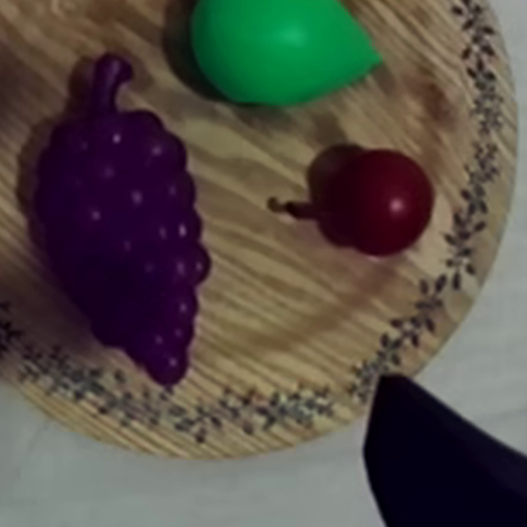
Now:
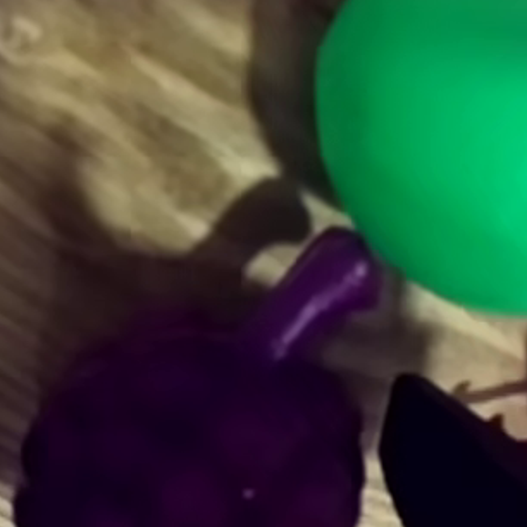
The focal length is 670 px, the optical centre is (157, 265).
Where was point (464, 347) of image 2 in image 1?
[270, 175]
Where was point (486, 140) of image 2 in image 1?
[247, 18]
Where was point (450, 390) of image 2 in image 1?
[266, 201]
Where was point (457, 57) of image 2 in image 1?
out of view
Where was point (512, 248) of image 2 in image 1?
[261, 56]
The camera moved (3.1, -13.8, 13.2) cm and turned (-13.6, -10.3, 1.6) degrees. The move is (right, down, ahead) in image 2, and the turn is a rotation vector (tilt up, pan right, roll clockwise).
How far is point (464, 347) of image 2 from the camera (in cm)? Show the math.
Same point in image 1: (270, 175)
Lens distortion: too large to triangulate
Depth ≈ 15.3 cm
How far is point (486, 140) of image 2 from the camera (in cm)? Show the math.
Same point in image 1: (247, 18)
Lens distortion: too large to triangulate
Depth ≈ 7.8 cm
